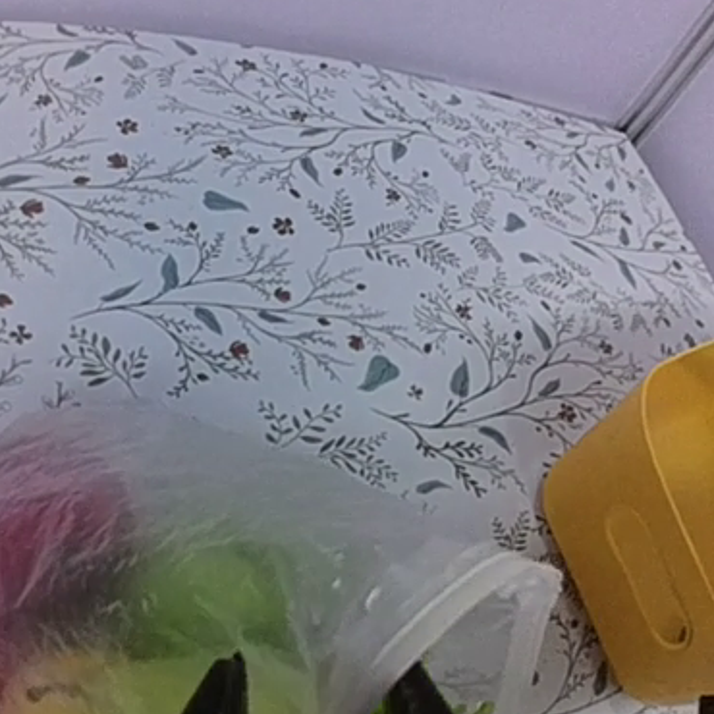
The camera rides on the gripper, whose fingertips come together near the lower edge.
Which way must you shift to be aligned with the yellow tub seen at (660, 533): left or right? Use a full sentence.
For alignment with the yellow tub seen at (660, 533), the direction of travel is right.
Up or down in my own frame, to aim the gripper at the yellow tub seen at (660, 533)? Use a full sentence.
To aim directly at the yellow tub seen at (660, 533), the end effector must shift, in its own frame, down.
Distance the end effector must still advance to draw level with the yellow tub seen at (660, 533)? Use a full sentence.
The approach-axis offset between the TCP and the yellow tub seen at (660, 533) is 0.161 meters.
